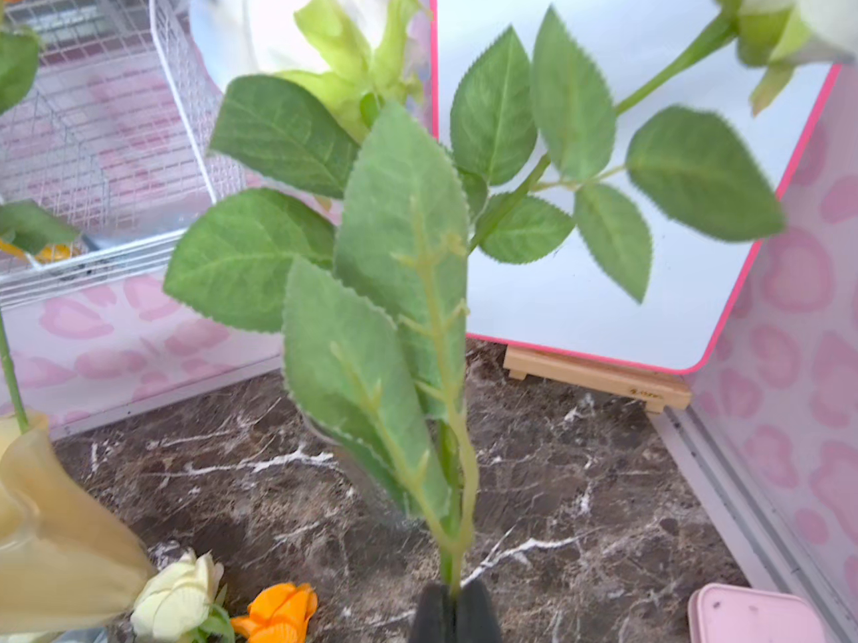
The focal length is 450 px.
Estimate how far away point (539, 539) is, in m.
0.43
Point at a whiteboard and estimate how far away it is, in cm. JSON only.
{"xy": [633, 5], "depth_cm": 30.3}
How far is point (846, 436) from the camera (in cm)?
37.9
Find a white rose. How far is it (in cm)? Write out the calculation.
Location: (173, 603)
Endpoints: (158, 573), (197, 626)
Apparent size = sqrt((197 - 158)**2 + (626 - 573)**2) = 66 px
Real size ~ 5.6 cm
Depth = focal length * real size / apparent size = 450 * 5.6 / 66 = 38.2 cm
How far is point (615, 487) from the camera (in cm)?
45.3
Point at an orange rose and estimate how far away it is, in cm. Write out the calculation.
Location: (274, 628)
Endpoints: (232, 625), (308, 622)
Apparent size = sqrt((308 - 232)**2 + (625 - 622)**2) = 76 px
Real size ~ 6.5 cm
Depth = focal length * real size / apparent size = 450 * 6.5 / 76 = 38.5 cm
